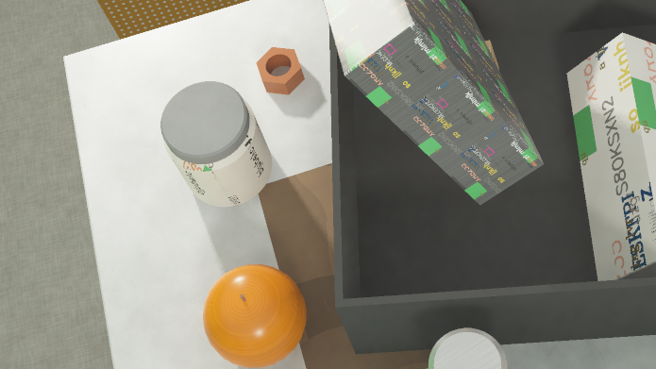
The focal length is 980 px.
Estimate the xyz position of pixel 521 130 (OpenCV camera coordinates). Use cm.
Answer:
(13.7, -3.8, 68.5)

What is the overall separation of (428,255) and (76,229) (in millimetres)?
1287

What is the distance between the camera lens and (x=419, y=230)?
2.756 feet

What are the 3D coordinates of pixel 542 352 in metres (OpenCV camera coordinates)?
(0.173, 0.135, 0.782)

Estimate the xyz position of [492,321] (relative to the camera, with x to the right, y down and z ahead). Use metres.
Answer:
(0.124, 0.103, 0.734)

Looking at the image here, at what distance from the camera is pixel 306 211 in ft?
2.85

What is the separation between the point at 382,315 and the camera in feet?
2.35

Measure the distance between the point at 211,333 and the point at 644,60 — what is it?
0.41 meters

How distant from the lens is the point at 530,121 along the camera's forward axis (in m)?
0.87

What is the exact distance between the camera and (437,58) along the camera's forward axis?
605 millimetres

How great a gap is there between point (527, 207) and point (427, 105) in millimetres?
242

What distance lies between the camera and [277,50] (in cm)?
92.3

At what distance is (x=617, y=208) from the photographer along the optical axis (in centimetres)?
74.9

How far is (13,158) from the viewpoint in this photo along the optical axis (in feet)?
6.79

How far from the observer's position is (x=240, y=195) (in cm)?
86.1
